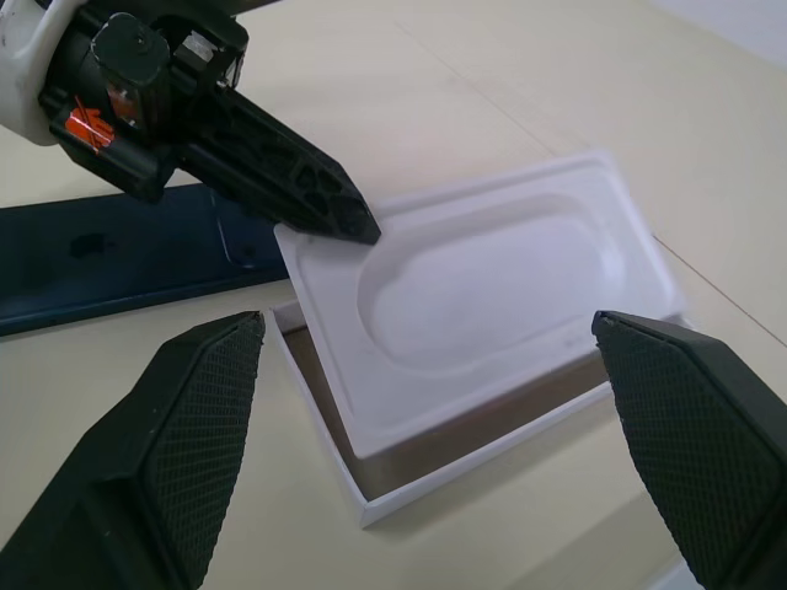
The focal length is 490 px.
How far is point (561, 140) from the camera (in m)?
0.343
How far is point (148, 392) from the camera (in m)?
0.066
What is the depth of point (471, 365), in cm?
17.3
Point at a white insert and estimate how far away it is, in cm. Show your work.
Position in the image: (542, 246)
Opposite edges: (449, 188), (521, 384)
Size in the image = √((521 − 449)² + (384 − 188)²) = 209 px
Real size ≈ 8.0 cm
Distance from the camera = focal length × real size / size in the image = 490 × 8.0 / 209 = 18.8 cm
